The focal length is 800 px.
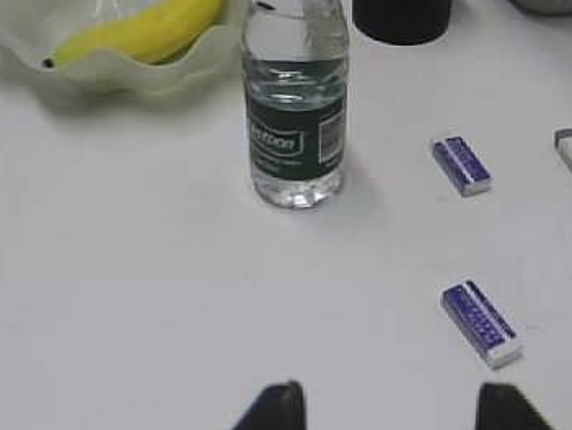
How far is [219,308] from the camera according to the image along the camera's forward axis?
1.442 feet

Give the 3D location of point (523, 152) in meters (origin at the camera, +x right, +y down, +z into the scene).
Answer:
(0.159, -0.042, 0.523)

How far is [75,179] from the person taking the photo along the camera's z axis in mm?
511

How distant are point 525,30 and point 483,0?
5.0 centimetres

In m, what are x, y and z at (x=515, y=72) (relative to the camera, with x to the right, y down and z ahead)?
(0.170, -0.106, 0.583)

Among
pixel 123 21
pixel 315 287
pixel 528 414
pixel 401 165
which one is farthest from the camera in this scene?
pixel 123 21

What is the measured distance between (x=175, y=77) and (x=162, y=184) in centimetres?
8.6

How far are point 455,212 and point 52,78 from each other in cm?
29.7

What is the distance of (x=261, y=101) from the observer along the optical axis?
0.442 m

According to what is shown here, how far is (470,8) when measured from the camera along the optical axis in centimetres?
64.2

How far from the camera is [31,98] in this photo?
1.861 ft

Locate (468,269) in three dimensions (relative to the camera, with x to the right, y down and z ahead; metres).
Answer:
(0.105, 0.032, 0.454)

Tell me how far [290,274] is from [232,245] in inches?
1.61

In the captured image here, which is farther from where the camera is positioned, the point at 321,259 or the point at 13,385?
the point at 321,259

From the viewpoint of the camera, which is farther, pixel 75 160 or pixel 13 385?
pixel 75 160

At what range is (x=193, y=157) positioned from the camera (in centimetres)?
52.4

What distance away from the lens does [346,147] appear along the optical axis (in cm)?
52.8

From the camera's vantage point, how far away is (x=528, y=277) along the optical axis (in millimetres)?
448

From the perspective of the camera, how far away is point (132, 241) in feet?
1.557

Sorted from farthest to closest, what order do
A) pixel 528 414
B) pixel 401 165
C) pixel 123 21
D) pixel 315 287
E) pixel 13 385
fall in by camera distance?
pixel 123 21
pixel 401 165
pixel 315 287
pixel 13 385
pixel 528 414

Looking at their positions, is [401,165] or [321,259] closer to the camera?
[321,259]

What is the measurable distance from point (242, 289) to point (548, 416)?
0.577 ft
